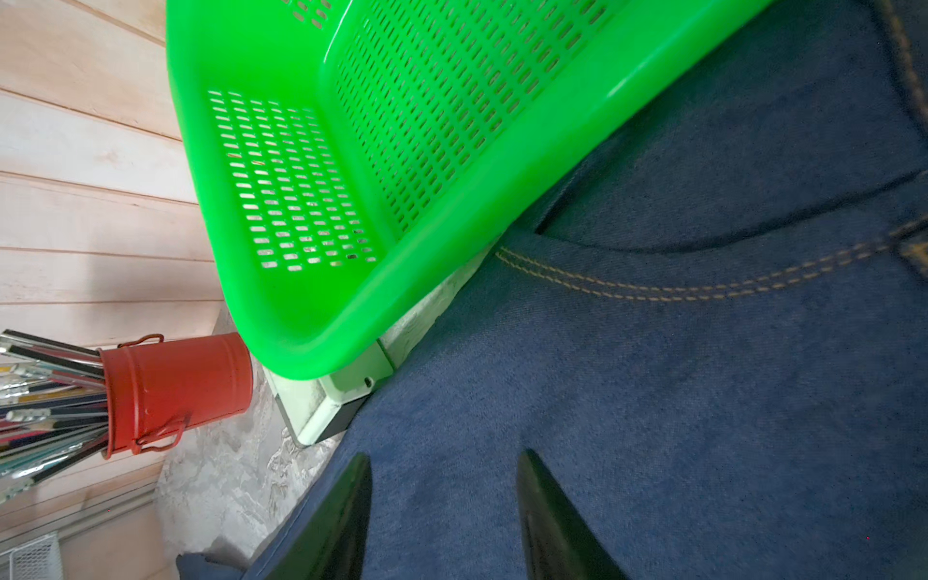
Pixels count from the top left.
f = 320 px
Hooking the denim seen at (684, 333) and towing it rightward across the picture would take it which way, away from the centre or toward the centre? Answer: Away from the centre.
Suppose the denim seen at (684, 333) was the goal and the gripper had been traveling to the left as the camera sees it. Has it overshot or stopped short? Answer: Overshot.
